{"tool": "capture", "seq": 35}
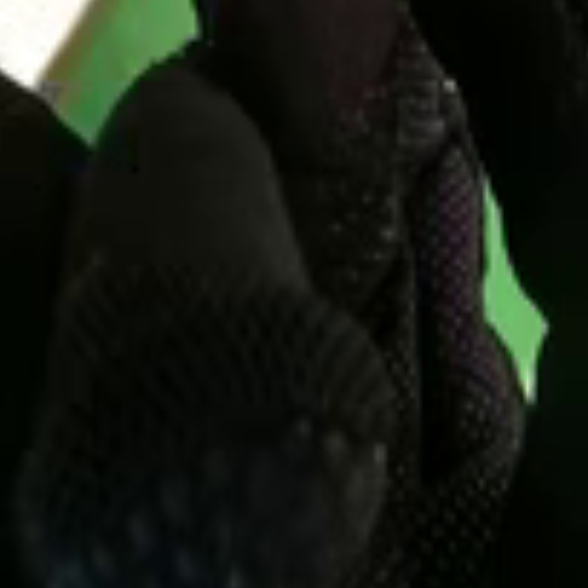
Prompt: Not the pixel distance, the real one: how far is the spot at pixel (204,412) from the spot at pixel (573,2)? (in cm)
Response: Going straight from the spot at pixel (204,412) to the spot at pixel (573,2) covers 4.2 cm.

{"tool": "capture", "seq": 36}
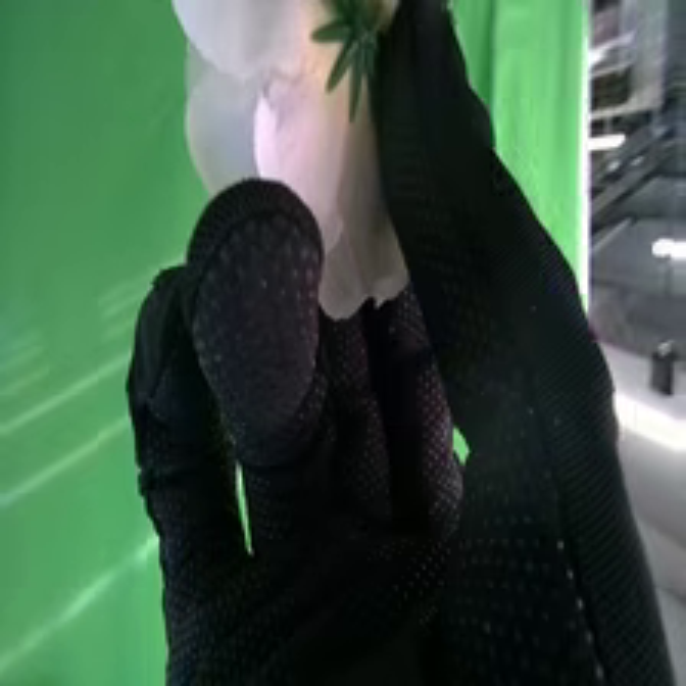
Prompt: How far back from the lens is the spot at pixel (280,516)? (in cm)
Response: The picture puts the spot at pixel (280,516) at a depth of 8.7 cm.

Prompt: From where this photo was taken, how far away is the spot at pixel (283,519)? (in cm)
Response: In this image, the depth of the spot at pixel (283,519) is roughly 8.7 cm.

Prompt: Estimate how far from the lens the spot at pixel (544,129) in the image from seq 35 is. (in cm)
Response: The spot at pixel (544,129) in the image from seq 35 has a depth from the camera of 6.6 cm.

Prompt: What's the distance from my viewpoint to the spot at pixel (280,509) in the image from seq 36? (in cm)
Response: The range from the camera to the spot at pixel (280,509) in the image from seq 36 is 8.7 cm.

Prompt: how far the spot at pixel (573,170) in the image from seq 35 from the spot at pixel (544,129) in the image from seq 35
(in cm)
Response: The spot at pixel (573,170) in the image from seq 35 and the spot at pixel (544,129) in the image from seq 35 are 0.4 cm apart.

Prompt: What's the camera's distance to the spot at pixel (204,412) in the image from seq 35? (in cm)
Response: The spot at pixel (204,412) in the image from seq 35 is at a depth of 5.4 cm.

